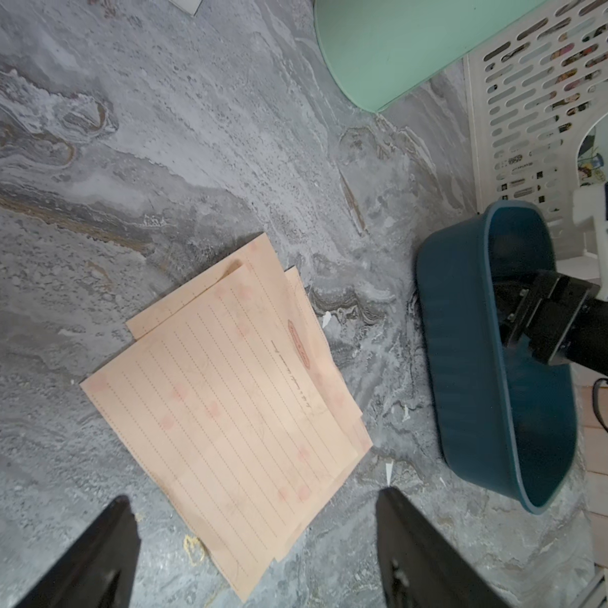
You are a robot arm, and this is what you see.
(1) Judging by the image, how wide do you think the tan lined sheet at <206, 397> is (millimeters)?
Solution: Side to side, the width of the tan lined sheet at <206, 397> is about 107 mm.
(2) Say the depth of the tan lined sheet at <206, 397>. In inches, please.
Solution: The tan lined sheet at <206, 397> appears at a camera distance of 7.4 in.
